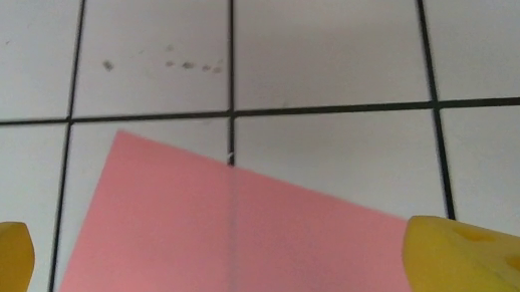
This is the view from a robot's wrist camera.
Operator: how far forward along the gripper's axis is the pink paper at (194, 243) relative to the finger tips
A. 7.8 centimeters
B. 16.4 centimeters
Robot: A
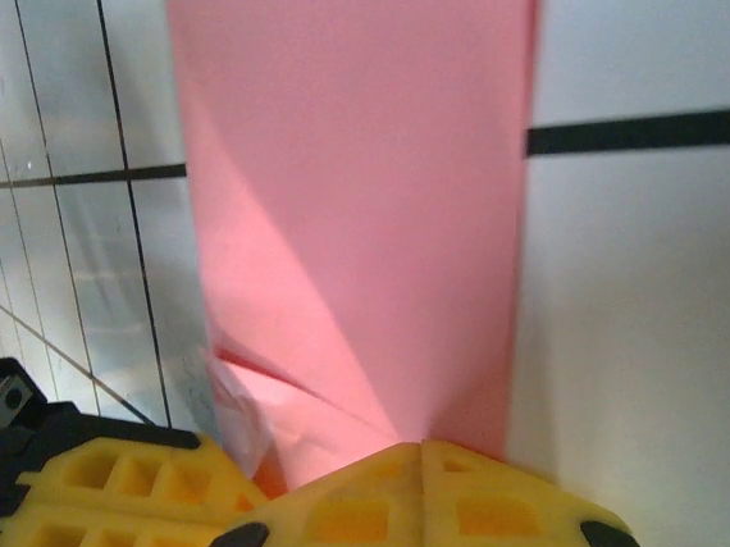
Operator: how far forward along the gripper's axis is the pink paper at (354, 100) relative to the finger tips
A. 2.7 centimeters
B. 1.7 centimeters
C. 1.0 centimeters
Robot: A
